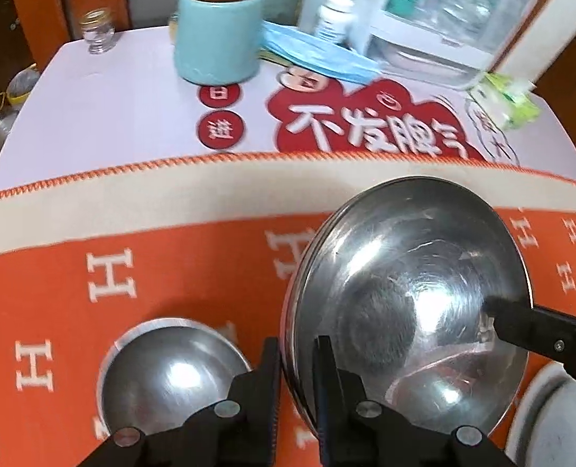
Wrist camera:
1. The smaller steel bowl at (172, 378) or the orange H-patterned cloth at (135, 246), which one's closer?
the smaller steel bowl
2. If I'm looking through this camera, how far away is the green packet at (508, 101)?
44.3 centimetres
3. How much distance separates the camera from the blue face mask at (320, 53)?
40.6 centimetres
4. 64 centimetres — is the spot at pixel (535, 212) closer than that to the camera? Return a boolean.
true
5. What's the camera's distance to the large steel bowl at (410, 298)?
14.6 centimetres
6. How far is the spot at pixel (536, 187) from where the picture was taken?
44.2 centimetres
